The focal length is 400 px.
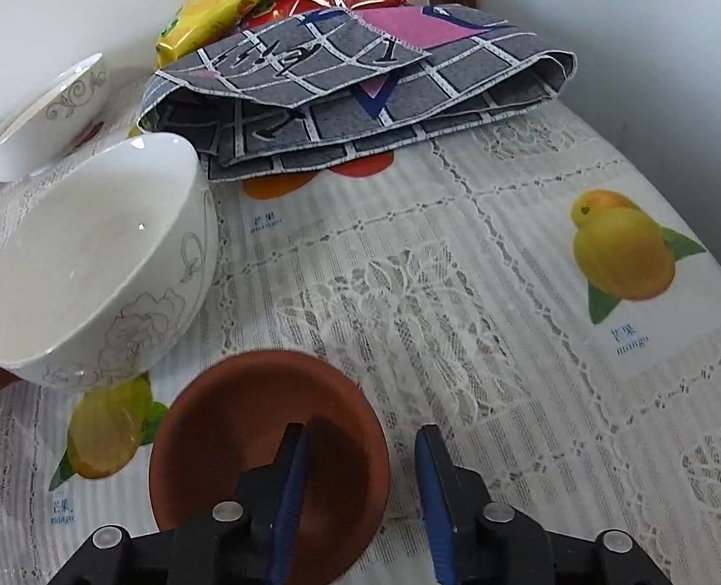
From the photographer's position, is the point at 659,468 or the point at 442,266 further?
the point at 442,266

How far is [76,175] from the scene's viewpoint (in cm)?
16.5

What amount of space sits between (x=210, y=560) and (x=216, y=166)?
19.0 cm

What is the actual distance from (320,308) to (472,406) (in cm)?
7.0

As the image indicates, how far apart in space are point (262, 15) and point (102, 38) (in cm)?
25.4

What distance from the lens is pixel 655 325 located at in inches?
5.12

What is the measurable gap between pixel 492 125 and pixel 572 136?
50 millimetres

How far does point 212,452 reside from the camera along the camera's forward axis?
0.368 feet

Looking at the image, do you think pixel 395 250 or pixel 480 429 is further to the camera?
pixel 395 250

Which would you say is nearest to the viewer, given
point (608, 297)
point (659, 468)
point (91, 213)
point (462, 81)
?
point (659, 468)

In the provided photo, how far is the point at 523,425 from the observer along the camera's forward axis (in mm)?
120

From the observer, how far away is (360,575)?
0.331ft

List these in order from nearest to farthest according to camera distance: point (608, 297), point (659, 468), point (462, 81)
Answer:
point (659, 468)
point (608, 297)
point (462, 81)

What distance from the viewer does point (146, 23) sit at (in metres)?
0.386

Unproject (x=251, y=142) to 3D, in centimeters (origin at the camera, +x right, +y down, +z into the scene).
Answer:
(-5.7, -8.1, 20.0)

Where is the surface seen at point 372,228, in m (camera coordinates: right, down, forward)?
(0.006, -0.029, 0.180)

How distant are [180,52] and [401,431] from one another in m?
0.415

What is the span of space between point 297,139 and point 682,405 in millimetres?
213

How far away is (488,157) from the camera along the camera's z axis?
19.9cm

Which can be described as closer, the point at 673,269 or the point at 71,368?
the point at 71,368

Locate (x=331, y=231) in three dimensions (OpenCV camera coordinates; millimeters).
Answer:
(-13, -28, 183)

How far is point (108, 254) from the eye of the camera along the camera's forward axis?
0.569 ft

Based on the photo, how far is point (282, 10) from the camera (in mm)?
318
